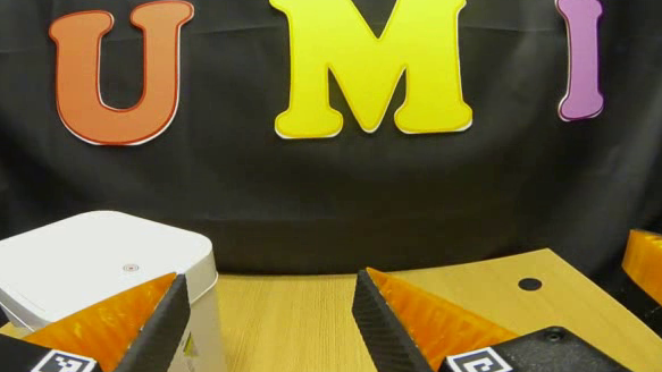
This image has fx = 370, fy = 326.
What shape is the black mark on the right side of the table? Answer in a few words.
A round, flat spot.
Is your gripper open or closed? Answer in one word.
Open
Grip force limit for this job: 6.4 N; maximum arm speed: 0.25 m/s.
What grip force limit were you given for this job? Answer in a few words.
6.4 N
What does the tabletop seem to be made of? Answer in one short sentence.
It seems to be made of light-coloured wood.
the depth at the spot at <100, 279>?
~0.238 m.
